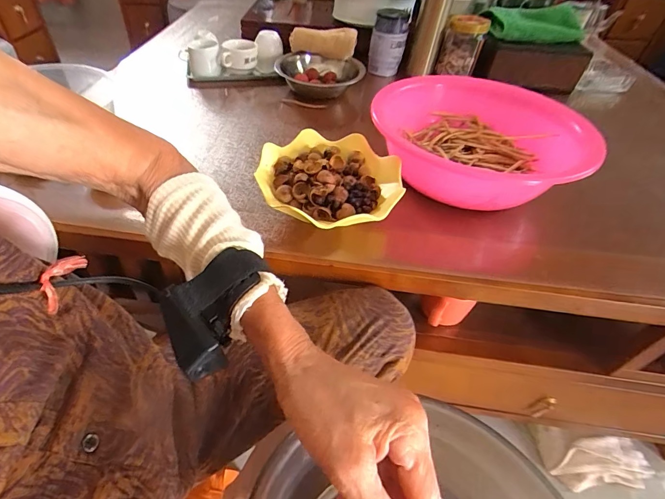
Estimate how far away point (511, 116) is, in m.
0.534
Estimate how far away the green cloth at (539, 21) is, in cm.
91.2
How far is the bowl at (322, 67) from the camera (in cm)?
84.8
